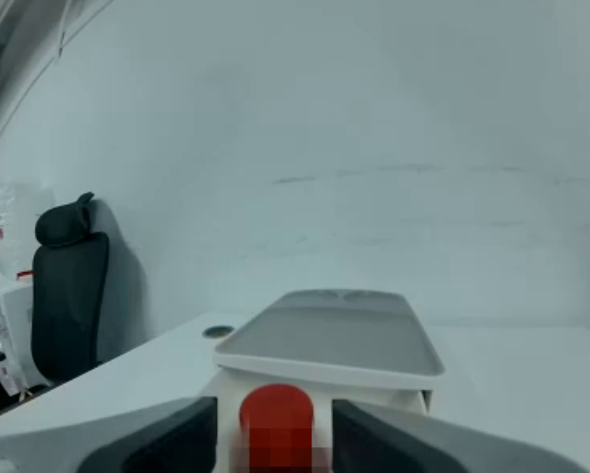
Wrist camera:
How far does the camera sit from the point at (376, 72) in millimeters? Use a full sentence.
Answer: The point at (376, 72) is at a depth of 479 mm.
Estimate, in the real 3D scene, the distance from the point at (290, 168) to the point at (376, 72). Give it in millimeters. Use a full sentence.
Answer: The real-world distance between the point at (290, 168) and the point at (376, 72) is approximately 285 mm.
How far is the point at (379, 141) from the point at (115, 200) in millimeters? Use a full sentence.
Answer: The direct distance between the point at (379, 141) and the point at (115, 200) works out to 789 mm.
